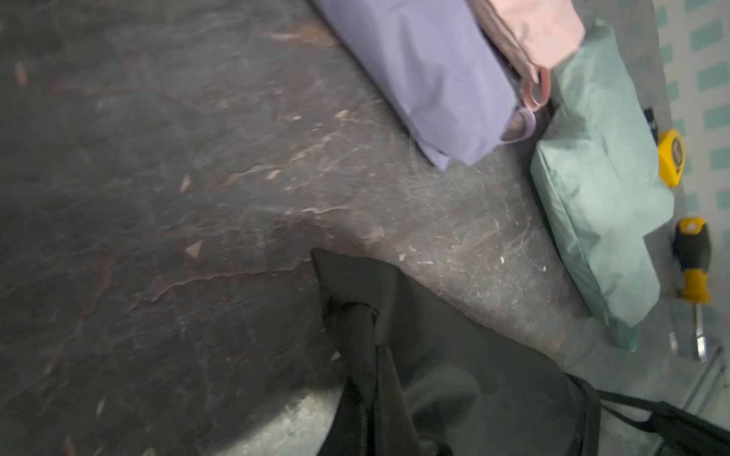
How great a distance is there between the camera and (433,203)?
0.159 meters

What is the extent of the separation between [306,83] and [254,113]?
0.030m

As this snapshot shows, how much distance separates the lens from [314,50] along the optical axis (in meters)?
0.130

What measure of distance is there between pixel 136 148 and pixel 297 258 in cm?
7.2

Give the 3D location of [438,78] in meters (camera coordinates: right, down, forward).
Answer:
(0.033, -0.064, 0.121)

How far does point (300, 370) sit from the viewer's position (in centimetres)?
11.5

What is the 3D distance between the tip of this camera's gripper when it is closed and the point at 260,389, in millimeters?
49

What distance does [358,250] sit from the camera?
133 mm

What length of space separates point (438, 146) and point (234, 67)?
0.102m

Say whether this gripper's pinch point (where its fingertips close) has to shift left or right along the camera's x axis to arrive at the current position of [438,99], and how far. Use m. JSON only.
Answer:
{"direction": "right", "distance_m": 0.034}

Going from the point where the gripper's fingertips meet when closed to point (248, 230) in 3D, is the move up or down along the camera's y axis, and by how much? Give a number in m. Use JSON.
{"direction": "up", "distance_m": 0.047}

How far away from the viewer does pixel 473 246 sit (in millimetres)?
172

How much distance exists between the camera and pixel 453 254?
16.3 cm

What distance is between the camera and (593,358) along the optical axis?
0.232m

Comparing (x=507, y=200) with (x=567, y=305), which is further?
(x=567, y=305)

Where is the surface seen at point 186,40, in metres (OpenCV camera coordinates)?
(-0.075, -0.070, 0.105)

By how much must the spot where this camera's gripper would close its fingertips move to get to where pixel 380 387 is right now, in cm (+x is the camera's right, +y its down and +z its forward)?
(0.3, -0.8, -2.6)

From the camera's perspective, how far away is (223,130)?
4.26 inches

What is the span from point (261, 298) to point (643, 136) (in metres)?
0.312

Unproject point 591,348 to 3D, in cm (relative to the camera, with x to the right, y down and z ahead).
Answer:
(20.3, 10.8, 23.2)

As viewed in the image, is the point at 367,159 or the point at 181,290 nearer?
the point at 181,290

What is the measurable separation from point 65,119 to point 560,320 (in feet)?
1.026

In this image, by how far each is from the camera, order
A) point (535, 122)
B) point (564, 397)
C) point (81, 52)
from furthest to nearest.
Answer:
point (535, 122) → point (564, 397) → point (81, 52)

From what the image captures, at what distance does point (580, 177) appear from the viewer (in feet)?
0.578

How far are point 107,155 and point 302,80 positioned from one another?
82 mm

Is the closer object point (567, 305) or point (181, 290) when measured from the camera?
point (181, 290)

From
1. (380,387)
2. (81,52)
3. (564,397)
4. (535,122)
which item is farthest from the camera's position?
(535,122)
